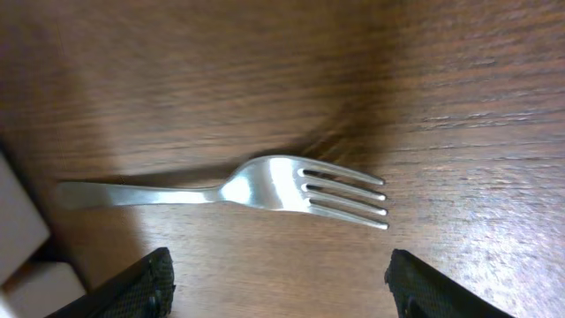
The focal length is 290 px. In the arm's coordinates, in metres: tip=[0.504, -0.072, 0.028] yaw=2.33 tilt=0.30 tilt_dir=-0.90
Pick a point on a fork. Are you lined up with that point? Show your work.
Fork: at (279, 182)
Spot straight below the gripper: (302, 209)
Error right in the picture ≈ -0.010 m
Error up in the picture ≈ 0.012 m
Picture right, in the arm's axes = (cos(yaw), sin(yaw)) = (cos(2.33), sin(2.33)) = (-0.688, 0.725)
Picture up, in the arm's axes = (-sin(yaw), cos(yaw)) = (-0.725, -0.688)
Move = error right × picture right + error up × picture up = -0.010 × (-0.688, 0.725) + 0.012 × (-0.725, -0.688) = (-0.002, -0.016) m
Goal = tip + move = (0.504, -0.072) + (-0.002, -0.016) = (0.502, -0.088) m
Length of the move = √((-0.002)² + (-0.016)²) = 0.016 m
Lined up (within 0.02 m)? 0.016 < 0.02, so yes
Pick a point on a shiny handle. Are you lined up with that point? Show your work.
Shiny handle: at (79, 194)
Spot straight below the gripper: (302, 209)
Error right in the picture ≈ -0.137 m
Error up in the picture ≈ -0.018 m (as if seen from straight overhead; perspective puts the point's pixel above the landing spot)
Picture right, in the arm's axes = (cos(yaw), sin(yaw)) = (cos(2.33), sin(2.33)) = (-0.688, 0.725)
Picture up, in the arm's axes = (-sin(yaw), cos(yaw)) = (-0.725, -0.688)
Move = error right × picture right + error up × picture up = -0.137 × (-0.688, 0.725) + (-0.018) × (-0.725, -0.688) = (0.107, -0.087) m
Goal = tip + move = (0.504, -0.072) + (0.107, -0.087) = (0.611, -0.159) m
Length of the move = √(0.107² + (-0.087)²) = 0.138 m
Lined up (within 0.02 m)? 0.138 ≥ 0.02, so no
